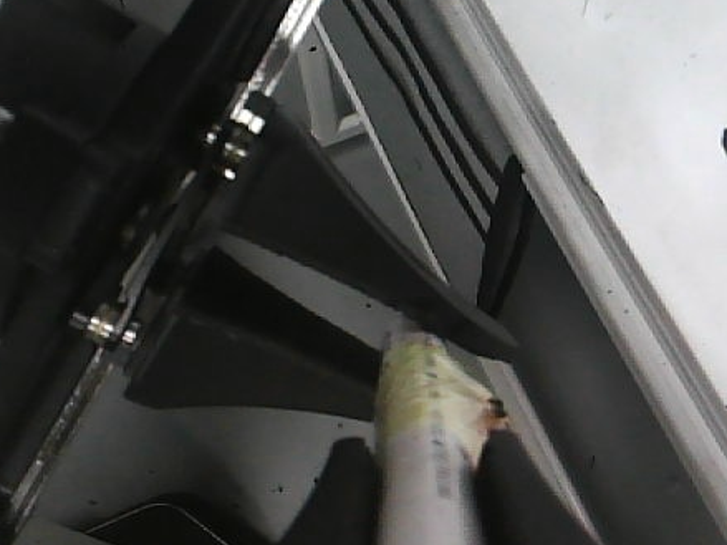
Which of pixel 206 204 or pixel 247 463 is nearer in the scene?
pixel 206 204

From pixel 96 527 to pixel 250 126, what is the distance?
106.2 cm

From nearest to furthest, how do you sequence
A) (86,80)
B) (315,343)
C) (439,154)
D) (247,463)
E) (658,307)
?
(86,80), (315,343), (658,307), (439,154), (247,463)

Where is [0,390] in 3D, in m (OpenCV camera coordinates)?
(-0.069, 0.022, 0.162)

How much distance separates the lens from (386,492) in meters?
0.103

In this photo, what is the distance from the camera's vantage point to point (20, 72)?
0.463 feet

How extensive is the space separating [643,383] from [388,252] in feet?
0.457

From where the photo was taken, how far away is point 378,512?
0.317 ft

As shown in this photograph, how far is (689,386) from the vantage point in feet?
0.823

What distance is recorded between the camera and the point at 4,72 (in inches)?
5.53

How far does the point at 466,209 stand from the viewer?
1.760ft

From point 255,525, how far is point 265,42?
1035 millimetres

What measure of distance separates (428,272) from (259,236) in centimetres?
3.5

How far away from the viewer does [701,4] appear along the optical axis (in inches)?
9.33

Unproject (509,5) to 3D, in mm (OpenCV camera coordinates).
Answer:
(54, -99, 301)

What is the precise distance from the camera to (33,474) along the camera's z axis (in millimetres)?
169

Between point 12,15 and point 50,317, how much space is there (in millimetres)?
53

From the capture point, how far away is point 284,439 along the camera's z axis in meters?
1.155

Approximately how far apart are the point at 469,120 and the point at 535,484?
38.1 centimetres

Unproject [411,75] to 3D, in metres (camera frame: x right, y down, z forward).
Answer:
(0.032, -0.129, 0.533)

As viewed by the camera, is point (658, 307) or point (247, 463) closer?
point (658, 307)

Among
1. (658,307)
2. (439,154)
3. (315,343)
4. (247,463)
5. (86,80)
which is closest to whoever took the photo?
(86,80)

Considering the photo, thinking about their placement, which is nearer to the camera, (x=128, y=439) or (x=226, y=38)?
(x=226, y=38)
